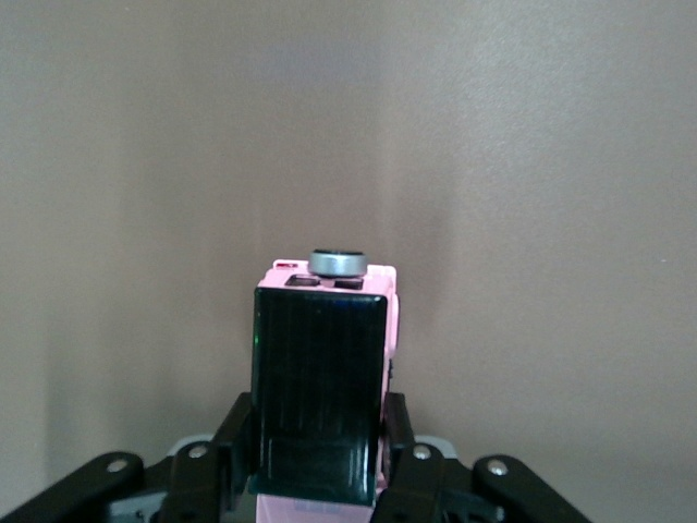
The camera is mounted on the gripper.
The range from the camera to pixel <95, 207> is 7.2in.
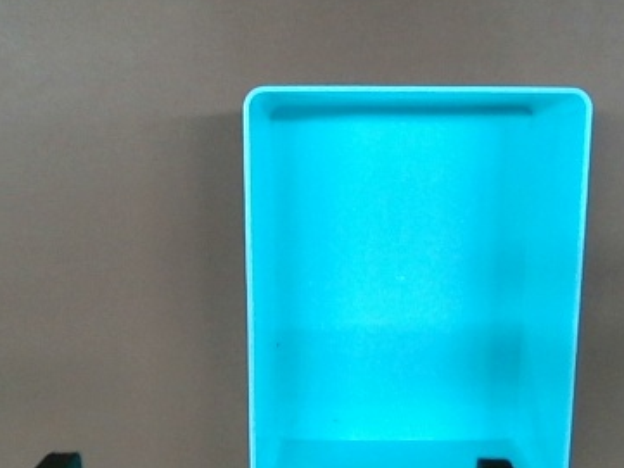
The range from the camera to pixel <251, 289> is 19.2in.
